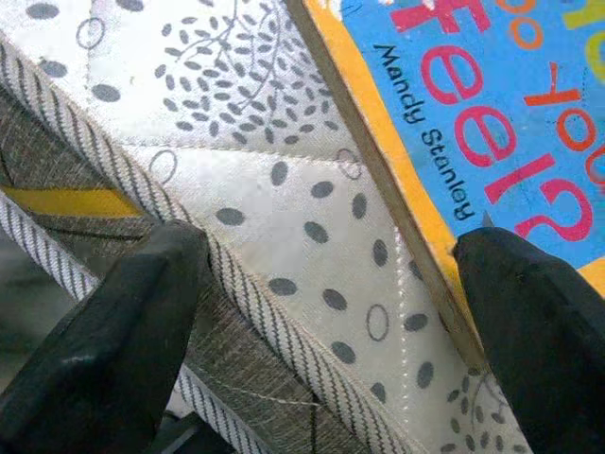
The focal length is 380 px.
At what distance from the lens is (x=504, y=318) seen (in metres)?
0.08

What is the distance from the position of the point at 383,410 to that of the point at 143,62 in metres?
0.13

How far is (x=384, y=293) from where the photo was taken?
0.12 meters

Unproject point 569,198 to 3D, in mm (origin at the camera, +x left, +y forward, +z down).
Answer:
(-102, 146, -9)

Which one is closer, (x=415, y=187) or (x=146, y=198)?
(x=146, y=198)

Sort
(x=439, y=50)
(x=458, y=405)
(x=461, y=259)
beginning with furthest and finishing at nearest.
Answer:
(x=439, y=50) → (x=458, y=405) → (x=461, y=259)

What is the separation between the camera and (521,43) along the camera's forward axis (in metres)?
0.16

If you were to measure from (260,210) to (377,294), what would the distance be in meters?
0.05

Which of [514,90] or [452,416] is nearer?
[452,416]

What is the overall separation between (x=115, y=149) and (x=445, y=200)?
0.354 feet

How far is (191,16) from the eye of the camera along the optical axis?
5.04 inches

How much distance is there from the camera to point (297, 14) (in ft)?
0.46

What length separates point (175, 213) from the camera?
11.2cm

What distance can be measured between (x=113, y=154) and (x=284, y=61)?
2.57 inches

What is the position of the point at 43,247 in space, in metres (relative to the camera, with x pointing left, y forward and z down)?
(0.101, 0.147, 0.010)

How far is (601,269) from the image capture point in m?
0.14

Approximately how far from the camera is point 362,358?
0.392 ft

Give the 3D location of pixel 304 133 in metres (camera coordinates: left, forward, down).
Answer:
(-0.001, 0.130, -0.030)

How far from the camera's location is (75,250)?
0.432 feet

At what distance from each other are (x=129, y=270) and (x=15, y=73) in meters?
0.09

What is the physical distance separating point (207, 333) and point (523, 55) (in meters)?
0.16

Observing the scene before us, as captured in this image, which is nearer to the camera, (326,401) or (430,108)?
(326,401)

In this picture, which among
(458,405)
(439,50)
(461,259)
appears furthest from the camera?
(439,50)
